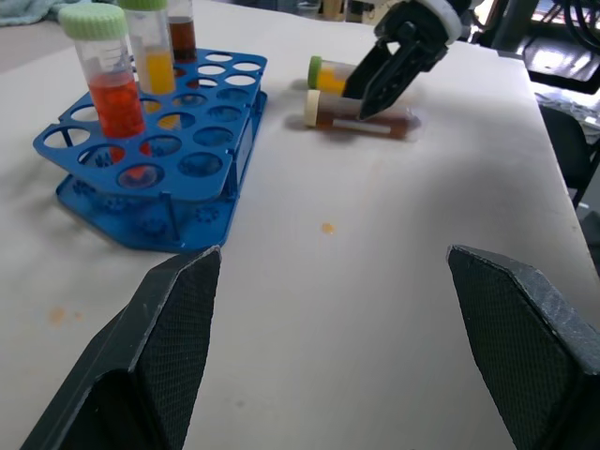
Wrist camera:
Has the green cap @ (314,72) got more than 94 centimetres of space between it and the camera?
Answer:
No.
